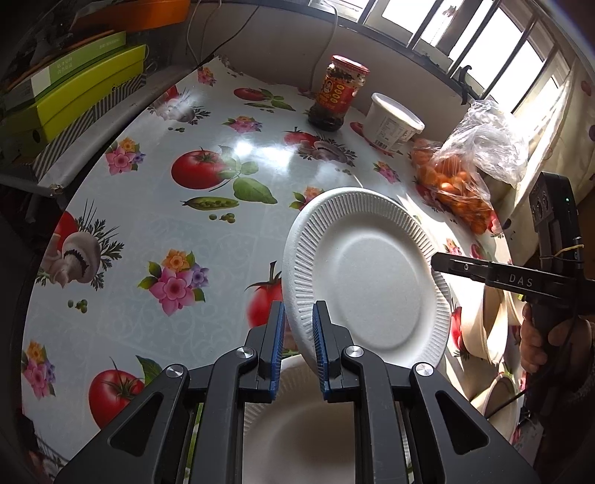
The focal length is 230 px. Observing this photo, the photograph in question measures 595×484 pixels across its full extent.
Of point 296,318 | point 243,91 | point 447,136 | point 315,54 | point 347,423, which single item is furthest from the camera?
point 447,136

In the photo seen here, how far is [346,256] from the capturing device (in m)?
0.167

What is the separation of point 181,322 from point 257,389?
4.74 inches

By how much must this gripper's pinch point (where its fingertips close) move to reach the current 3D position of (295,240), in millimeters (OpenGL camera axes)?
(0, 41, -10)

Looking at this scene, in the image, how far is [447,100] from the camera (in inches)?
17.23

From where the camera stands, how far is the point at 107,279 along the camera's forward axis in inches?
5.84

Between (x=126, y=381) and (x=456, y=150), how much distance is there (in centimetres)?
55.6

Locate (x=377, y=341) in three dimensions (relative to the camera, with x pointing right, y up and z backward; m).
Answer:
(0.059, -0.067, -0.149)

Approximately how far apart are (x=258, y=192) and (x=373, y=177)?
19.3 cm

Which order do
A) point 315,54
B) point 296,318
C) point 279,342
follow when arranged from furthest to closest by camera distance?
point 315,54
point 296,318
point 279,342

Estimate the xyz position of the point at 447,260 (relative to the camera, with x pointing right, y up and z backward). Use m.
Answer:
(0.138, -0.009, -0.175)

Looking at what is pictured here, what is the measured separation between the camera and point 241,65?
0.409m

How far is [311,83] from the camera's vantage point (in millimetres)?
468

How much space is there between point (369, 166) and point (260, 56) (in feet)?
1.336

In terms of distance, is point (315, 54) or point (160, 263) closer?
point (160, 263)

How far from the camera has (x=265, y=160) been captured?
10.85 inches

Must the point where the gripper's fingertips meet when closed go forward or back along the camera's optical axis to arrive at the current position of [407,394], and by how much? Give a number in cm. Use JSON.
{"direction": "back", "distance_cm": 6.9}

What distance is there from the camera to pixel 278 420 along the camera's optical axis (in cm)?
13.5

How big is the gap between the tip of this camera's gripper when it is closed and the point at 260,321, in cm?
6.0

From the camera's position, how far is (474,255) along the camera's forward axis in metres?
0.338

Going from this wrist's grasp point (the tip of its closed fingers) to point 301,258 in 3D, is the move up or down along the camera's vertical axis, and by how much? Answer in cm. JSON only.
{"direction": "up", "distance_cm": 2.9}

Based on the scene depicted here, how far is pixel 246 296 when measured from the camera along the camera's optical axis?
0.185m

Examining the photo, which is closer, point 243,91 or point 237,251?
point 237,251

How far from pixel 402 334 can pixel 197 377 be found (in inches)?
5.96

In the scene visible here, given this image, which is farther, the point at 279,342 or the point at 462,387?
the point at 462,387

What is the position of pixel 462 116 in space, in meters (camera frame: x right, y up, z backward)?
(0.501, 0.401, -0.460)

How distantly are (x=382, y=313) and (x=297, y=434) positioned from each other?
117 millimetres
